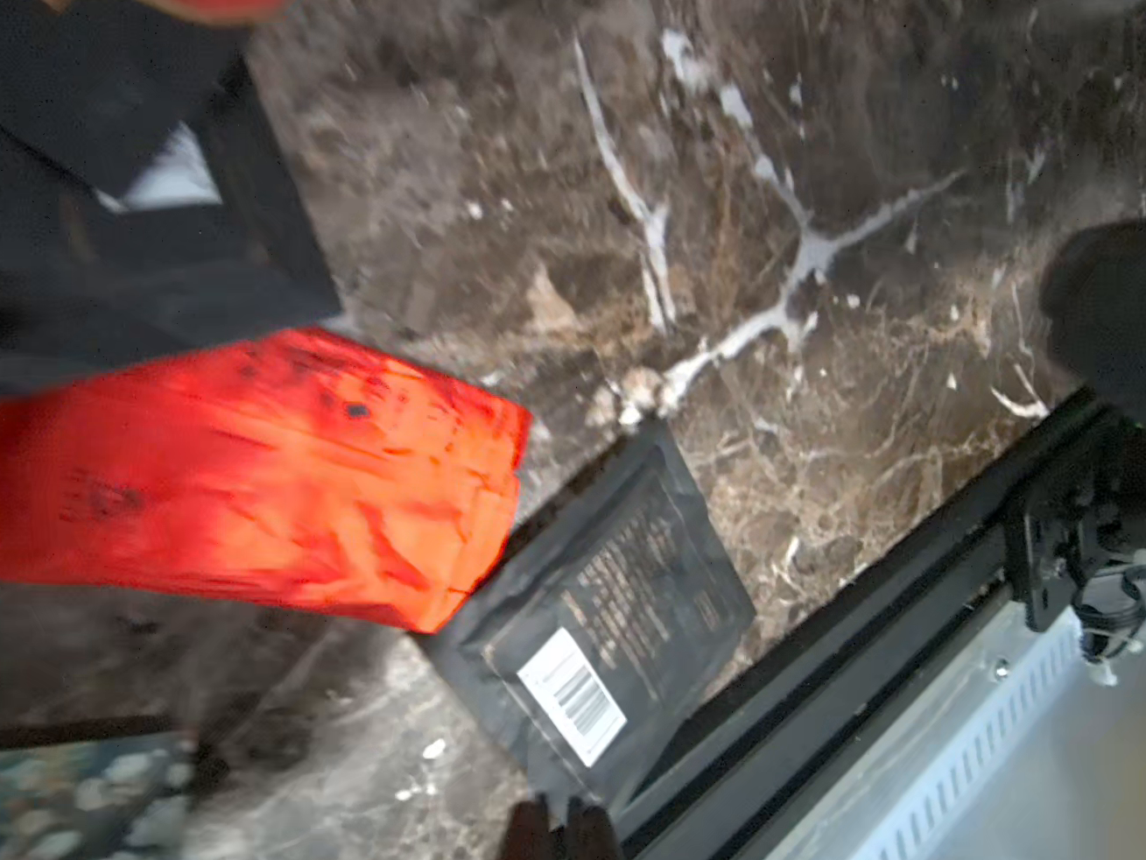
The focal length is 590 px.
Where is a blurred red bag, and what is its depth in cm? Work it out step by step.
Location: (207, 478)
Endpoints: (174, 593), (203, 350)
Size in pixels = sqrt((203 - 174)**2 + (593 - 350)**2) = 245 px
True size ~ 4.0 cm
Distance = focal length * true size / size in pixels = 590 * 4.0 / 245 = 9.6 cm
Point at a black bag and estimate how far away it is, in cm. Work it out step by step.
Location: (604, 615)
Endpoints: (497, 743), (713, 527)
Size in pixels = sqrt((713 - 497)**2 + (743 - 527)**2) = 305 px
True size ~ 8.7 cm
Distance = focal length * true size / size in pixels = 590 * 8.7 / 305 = 16.8 cm
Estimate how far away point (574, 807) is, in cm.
16.0
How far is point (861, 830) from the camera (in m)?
0.241
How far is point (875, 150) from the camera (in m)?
0.209
